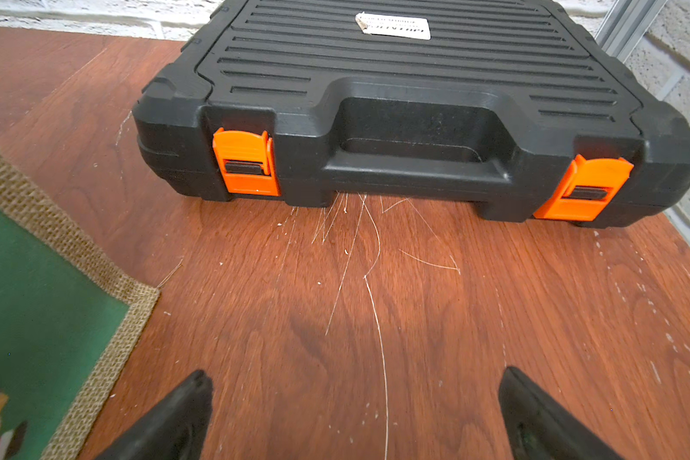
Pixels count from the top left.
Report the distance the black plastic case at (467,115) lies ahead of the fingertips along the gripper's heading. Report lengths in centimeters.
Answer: Approximately 15.0 cm.
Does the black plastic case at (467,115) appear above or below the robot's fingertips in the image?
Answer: Above.
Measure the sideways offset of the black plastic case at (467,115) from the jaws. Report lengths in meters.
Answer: Right: 0.072 m.
